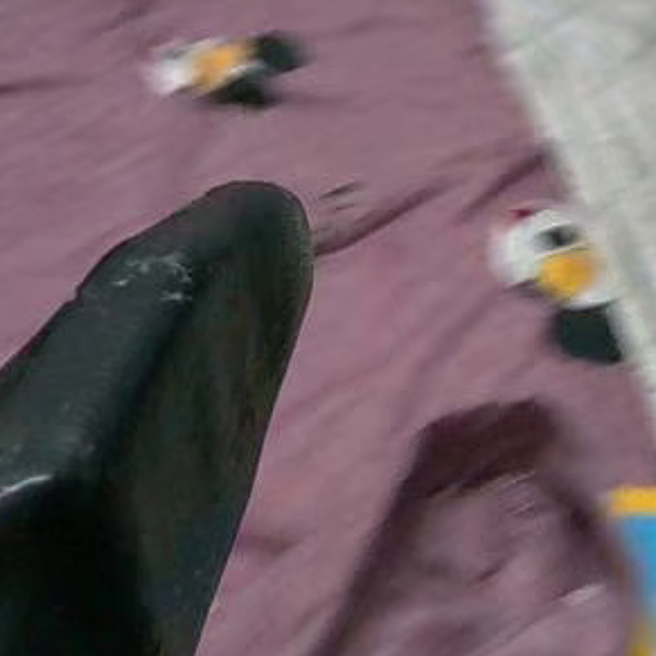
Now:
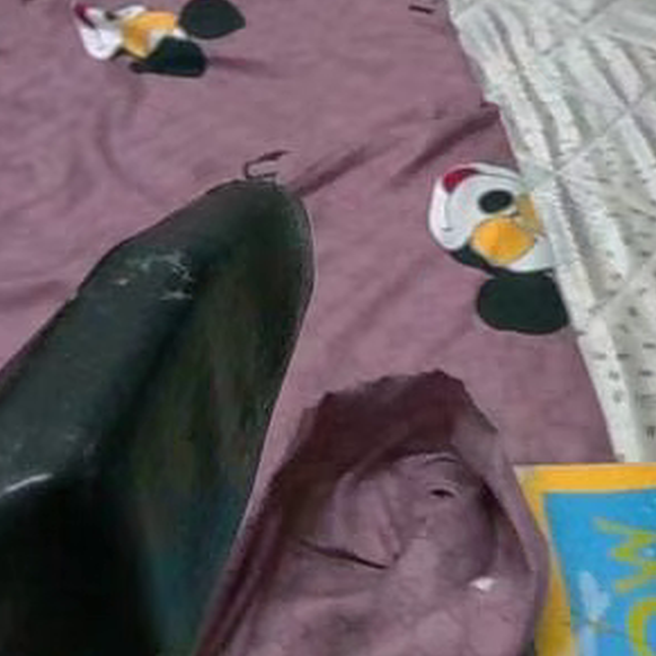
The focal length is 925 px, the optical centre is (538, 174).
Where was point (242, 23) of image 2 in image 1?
[307, 60]
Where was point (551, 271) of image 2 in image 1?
[609, 305]
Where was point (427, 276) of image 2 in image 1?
[497, 307]
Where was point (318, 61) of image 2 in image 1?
[381, 99]
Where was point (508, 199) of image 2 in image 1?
[567, 236]
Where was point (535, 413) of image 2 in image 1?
[603, 441]
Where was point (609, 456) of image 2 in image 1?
out of view
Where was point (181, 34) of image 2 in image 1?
[249, 70]
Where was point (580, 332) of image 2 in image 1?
[638, 364]
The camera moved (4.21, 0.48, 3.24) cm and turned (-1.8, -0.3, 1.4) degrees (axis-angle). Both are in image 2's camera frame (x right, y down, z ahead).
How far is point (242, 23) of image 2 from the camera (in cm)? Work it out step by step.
Match in image 1: (307, 60)
Lens distortion: small
Without the rotation = (307, 60) rotated by (1.8, 0.3, -1.4) degrees = (308, 36)
Shift in x = 308 - 242 = 66 px
Pixels from centre = 308 - 538 = -230 px
Depth = (focal length * move right - pixels from centre * move ahead) / shift = (925 * 4.21 - (-230) * 3.24) / 66 = (3894.25 - (-745.2)) / 66 = 4639.45 / 66 = 70.3 cm
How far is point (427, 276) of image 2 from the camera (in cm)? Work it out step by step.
Match in image 1: (497, 307)
Lens distortion: small
Without the rotation = (497, 307) rotated by (1.8, 0.3, -1.4) degrees = (505, 278)
Shift in x = 505 - 427 = 78 px
Pixels from centre = 505 - 538 = -33 px
Depth = (focal length * move right - pixels from centre * move ahead) / shift = (925 * 4.21 - (-33) * 3.24) / 78 = (3894.25 - (-106.92)) / 78 = 4001.17 / 78 = 51.3 cm
